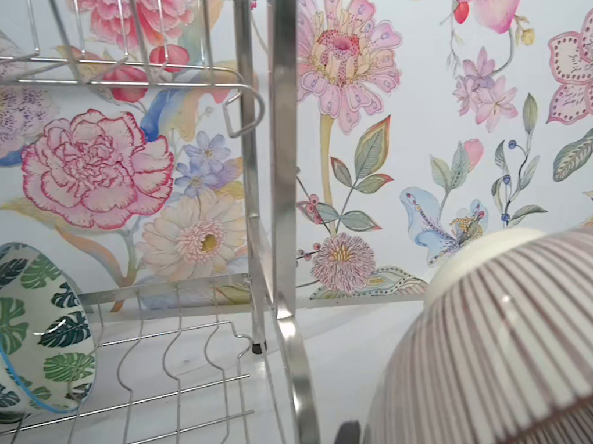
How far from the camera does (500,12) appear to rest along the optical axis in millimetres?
438

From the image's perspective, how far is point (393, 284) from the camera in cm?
57.0

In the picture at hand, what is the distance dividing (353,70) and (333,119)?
60mm

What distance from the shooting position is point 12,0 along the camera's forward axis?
0.446 m

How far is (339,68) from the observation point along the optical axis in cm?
46.8

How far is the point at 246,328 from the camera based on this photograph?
19.02 inches

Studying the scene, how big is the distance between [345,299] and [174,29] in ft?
1.213

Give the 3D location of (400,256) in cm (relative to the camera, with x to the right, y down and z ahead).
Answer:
(15.7, 4.7, 56.0)

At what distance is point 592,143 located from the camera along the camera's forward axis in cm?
49.2

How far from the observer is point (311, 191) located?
524 millimetres

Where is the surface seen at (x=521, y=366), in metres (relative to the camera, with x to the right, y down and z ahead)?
(0.033, 0.020, 0.051)

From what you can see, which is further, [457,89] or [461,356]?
[457,89]

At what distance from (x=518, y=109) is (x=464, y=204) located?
0.140 meters

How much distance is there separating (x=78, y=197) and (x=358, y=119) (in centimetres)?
34.2

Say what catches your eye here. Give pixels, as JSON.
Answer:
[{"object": "two-tier silver wire dish rack", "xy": [285, 140]}]

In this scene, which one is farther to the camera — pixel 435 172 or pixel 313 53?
pixel 435 172

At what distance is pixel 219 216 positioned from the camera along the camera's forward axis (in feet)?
1.738

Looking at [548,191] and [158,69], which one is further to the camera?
[548,191]
